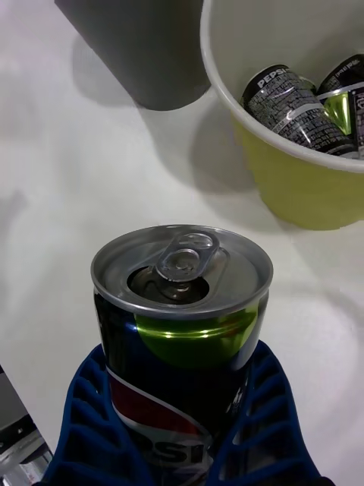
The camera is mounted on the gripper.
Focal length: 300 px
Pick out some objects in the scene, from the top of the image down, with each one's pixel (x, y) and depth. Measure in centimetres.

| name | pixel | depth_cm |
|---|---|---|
| yellow bucket | [318, 23] | 26.6 |
| dark gray container | [152, 47] | 32.6 |

